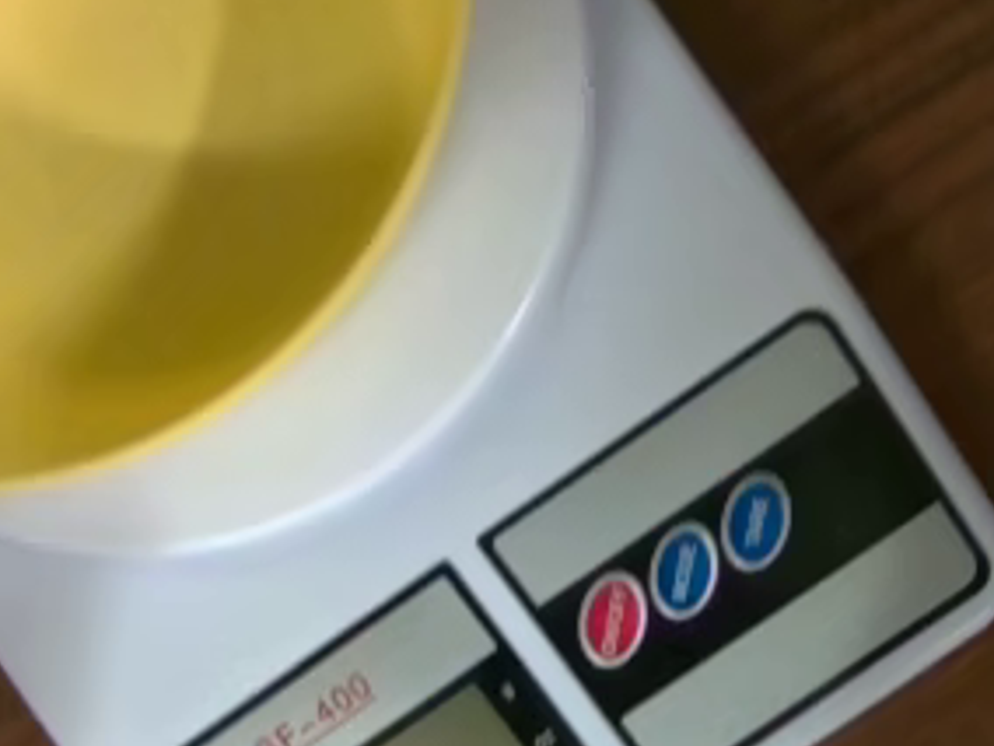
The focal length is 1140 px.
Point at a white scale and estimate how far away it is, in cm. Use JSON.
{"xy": [460, 614], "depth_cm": 18.9}
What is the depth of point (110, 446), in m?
0.131
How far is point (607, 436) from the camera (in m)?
0.185
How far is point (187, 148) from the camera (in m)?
0.167
